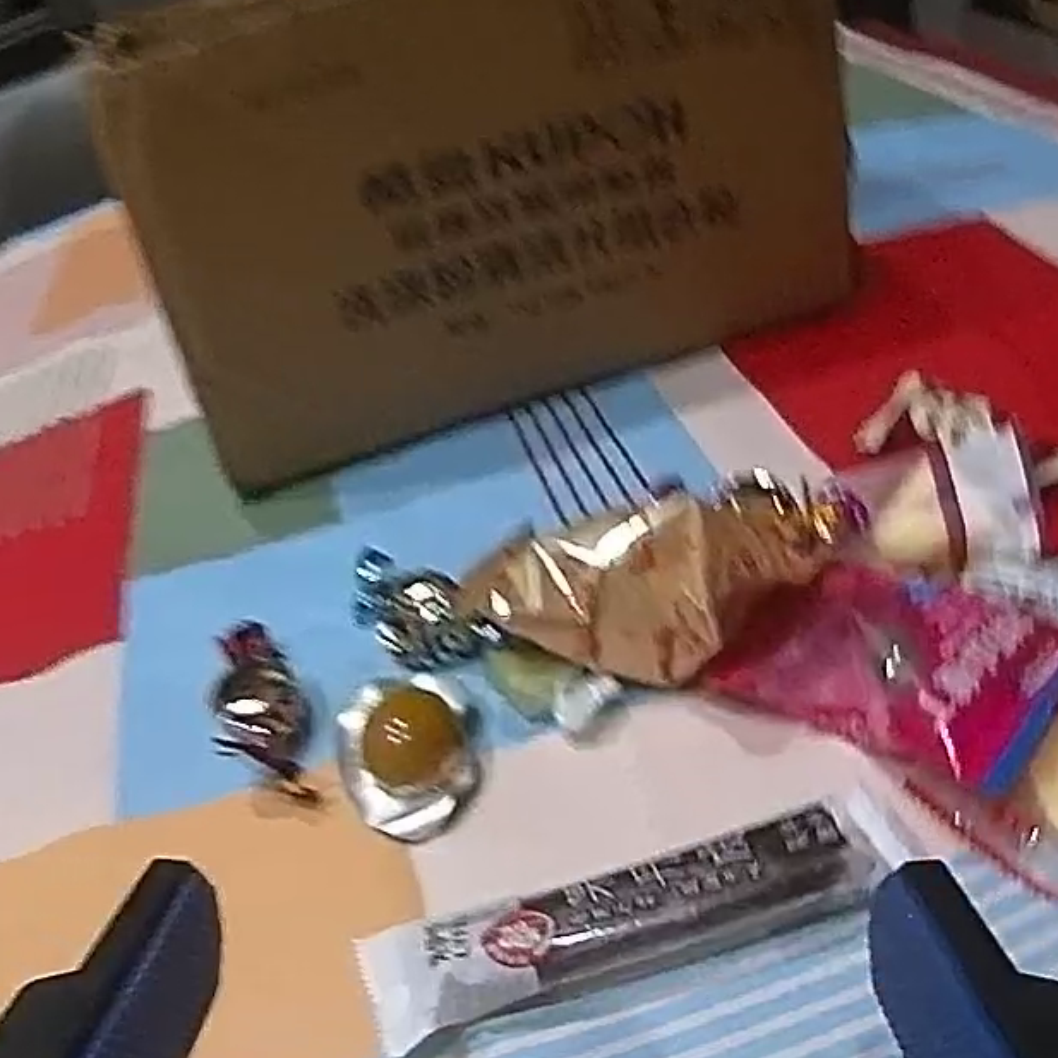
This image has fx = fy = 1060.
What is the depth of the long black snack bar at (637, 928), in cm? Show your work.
Real size: about 2.0 cm
Opposite edges: (617, 870), (652, 969)
Size in pixels = sqrt((652 - 617)^2 + (969 - 870)^2) = 105 px
Depth = focal length * real size / size in pixels = 1060 * 2.0 / 105 = 20.2 cm
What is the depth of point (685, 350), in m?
0.36
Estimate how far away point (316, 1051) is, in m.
0.19
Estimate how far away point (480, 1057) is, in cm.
18.8
